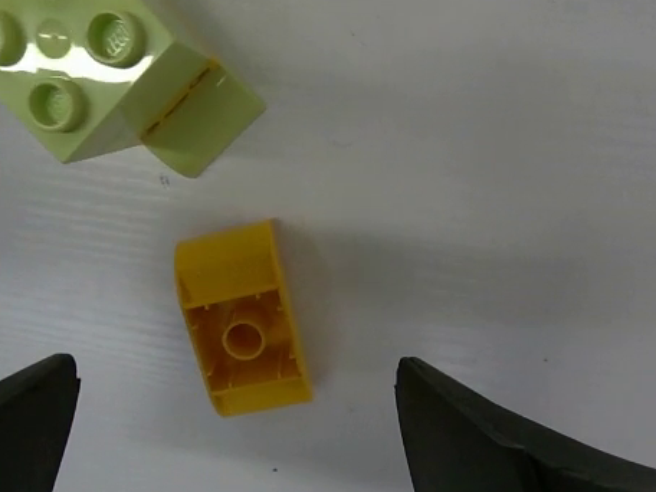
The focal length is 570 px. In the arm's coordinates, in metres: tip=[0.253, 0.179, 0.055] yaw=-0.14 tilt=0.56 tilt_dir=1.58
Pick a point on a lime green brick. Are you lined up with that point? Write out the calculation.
Lime green brick: at (75, 42)
Spot straight below the gripper: (246, 332)
Error right in the image ~ -0.022 m
Error up in the image ~ 0.076 m
Image right, in the arm's axes = (cos(yaw), sin(yaw)) = (cos(-0.14), sin(-0.14)) = (0.990, -0.140)
Image up, in the arm's axes = (-sin(yaw), cos(yaw)) = (0.140, 0.990)
Move = error right * image right + error up * image up = -0.022 * (0.990, -0.140) + 0.076 * (0.140, 0.990) = (-0.011, 0.078) m
Target = tip + move = (0.253, 0.179) + (-0.011, 0.078) = (0.242, 0.257) m
Distance to move = sqrt((-0.011)**2 + 0.078**2) = 0.079 m
Lined up (within 0.02 m)? 0.079 >= 0.02, so no
